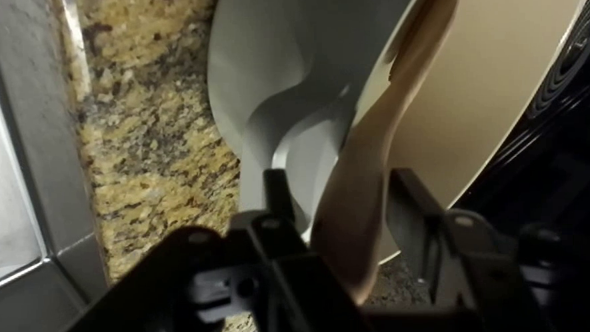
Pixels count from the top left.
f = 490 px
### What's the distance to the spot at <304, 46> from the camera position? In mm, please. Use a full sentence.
Measured from the camera, the spot at <304, 46> is 196 millimetres away.

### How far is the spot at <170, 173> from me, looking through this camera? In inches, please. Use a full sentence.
From where the picture was taken, the spot at <170, 173> is about 11.5 inches away.

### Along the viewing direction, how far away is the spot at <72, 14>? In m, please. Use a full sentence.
The spot at <72, 14> appears at a camera distance of 0.195 metres.

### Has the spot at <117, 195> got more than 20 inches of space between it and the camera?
no

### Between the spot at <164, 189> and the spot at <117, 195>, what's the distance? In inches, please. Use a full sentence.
The direct distance between the spot at <164, 189> and the spot at <117, 195> works out to 1.3 inches.

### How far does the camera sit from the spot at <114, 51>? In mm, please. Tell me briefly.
The spot at <114, 51> sits 217 millimetres from the camera.

